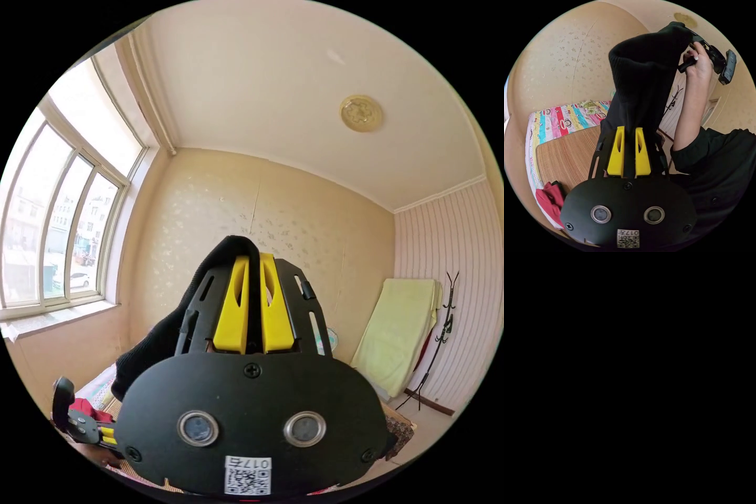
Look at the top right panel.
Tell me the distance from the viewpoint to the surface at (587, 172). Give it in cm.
roughly 50.9 centimeters
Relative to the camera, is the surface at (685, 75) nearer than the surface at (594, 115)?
no
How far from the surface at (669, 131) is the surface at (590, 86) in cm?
roughly 282.2 centimeters
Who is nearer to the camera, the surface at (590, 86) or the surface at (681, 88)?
the surface at (590, 86)
